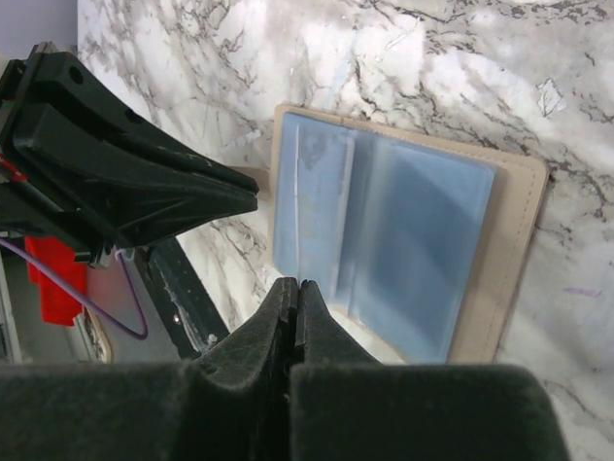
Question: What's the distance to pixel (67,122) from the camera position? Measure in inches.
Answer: about 7.4 in

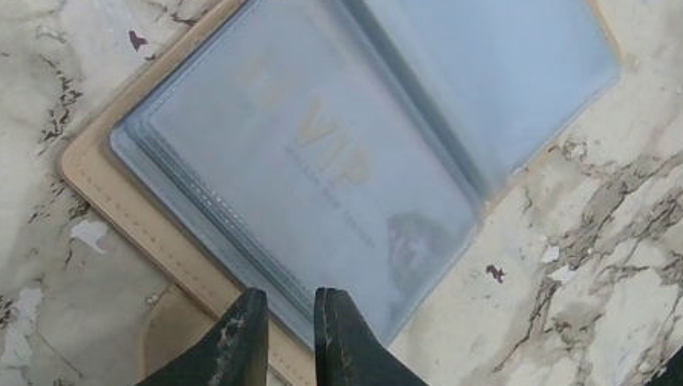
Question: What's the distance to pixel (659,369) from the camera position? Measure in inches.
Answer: about 11.0 in

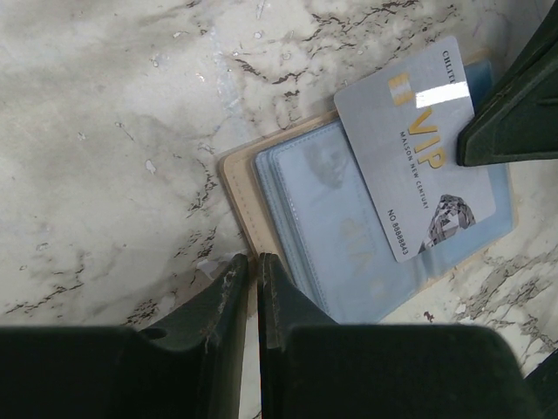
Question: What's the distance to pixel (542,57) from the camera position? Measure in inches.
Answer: about 5.9 in

